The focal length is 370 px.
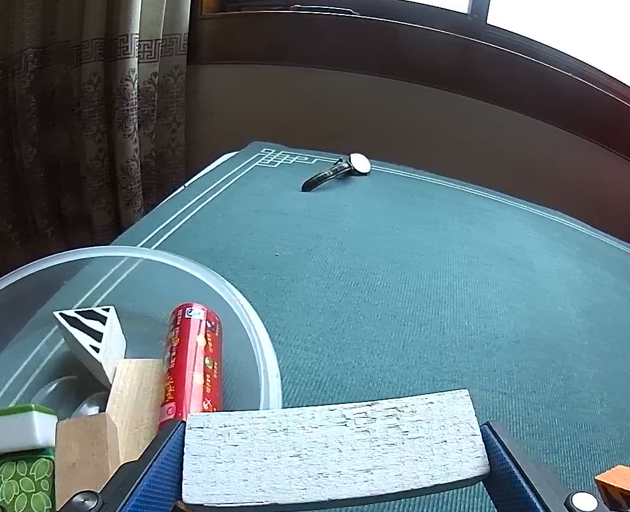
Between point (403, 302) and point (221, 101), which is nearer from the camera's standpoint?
point (403, 302)

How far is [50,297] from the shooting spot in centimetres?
21.6

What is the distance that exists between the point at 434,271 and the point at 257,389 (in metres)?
0.197

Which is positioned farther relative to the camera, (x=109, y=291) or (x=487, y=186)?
(x=487, y=186)

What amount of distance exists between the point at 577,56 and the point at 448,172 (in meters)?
0.450

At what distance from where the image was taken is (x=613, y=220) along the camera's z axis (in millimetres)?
605

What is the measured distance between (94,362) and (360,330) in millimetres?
157

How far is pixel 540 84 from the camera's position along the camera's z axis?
552mm

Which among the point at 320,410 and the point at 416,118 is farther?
the point at 416,118

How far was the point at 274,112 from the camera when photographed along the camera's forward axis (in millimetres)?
705

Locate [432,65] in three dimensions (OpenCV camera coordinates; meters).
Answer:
(0.205, -0.356, 0.595)

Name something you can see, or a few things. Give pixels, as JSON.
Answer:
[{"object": "clear plastic bowl", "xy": [264, 355]}]

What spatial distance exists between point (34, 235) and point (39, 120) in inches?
10.56

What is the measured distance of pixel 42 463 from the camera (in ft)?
0.349

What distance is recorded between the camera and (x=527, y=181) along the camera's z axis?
2.091ft

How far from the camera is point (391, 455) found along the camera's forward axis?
0.090m

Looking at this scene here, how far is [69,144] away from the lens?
64.5cm

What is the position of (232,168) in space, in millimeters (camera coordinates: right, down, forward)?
(-105, -114, 463)
